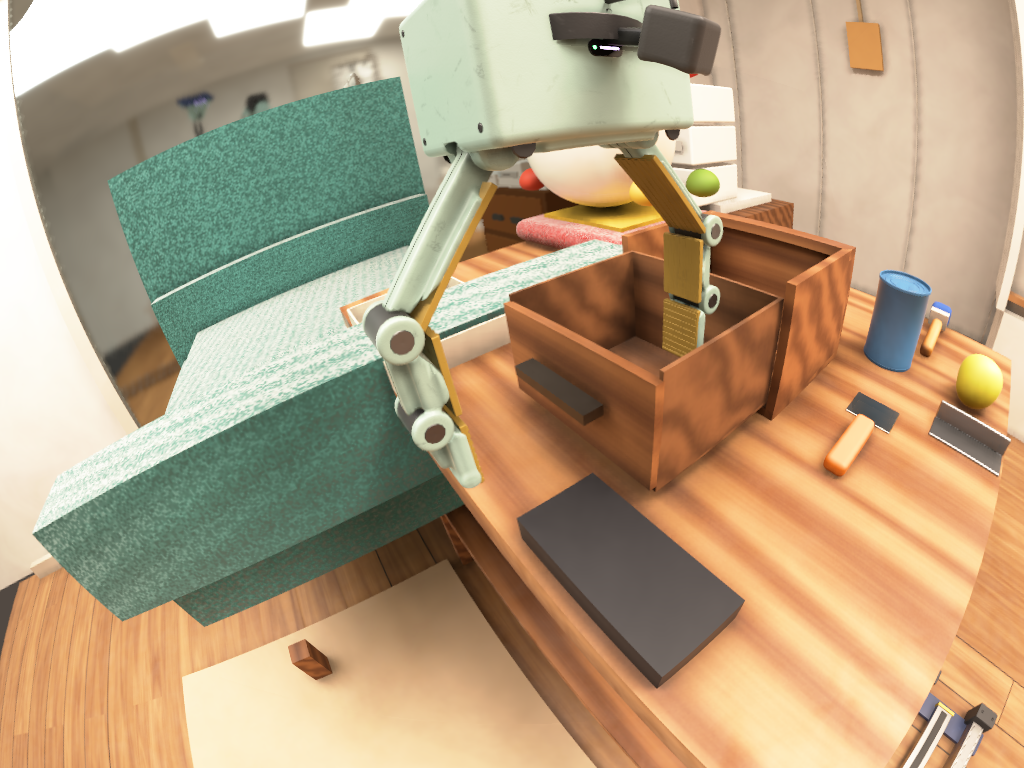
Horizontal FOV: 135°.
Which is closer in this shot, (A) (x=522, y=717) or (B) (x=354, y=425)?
(B) (x=354, y=425)

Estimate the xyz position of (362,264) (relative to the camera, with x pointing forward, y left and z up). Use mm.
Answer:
(1188, 439, 351)

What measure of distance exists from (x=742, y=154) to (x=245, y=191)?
260.8 cm

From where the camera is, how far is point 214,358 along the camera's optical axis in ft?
2.677

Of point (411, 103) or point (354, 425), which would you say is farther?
point (411, 103)

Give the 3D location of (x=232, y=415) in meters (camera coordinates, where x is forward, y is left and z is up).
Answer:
(0.387, 0.292, -0.033)

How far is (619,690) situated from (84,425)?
1.995 m

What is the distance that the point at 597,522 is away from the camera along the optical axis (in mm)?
245

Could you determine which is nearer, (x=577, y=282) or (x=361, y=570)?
(x=577, y=282)

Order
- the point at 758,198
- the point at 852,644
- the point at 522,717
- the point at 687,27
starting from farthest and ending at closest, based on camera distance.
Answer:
the point at 758,198 > the point at 522,717 > the point at 852,644 > the point at 687,27

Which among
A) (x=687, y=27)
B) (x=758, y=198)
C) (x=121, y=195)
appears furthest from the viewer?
(x=758, y=198)

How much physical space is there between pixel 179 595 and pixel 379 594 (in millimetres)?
686

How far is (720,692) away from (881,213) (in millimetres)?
2505

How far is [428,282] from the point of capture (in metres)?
0.178

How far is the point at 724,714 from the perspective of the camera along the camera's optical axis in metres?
0.151

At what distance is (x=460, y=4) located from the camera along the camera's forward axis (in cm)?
11.1

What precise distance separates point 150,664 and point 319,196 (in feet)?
5.129

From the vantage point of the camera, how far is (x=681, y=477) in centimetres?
28.8

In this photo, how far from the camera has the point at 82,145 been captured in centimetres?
71.2

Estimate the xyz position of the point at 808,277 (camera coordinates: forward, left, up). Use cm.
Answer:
(25.7, -21.6, 7.7)

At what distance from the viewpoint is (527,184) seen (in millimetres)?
843

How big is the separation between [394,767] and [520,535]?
0.816m

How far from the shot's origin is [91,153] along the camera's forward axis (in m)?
0.745
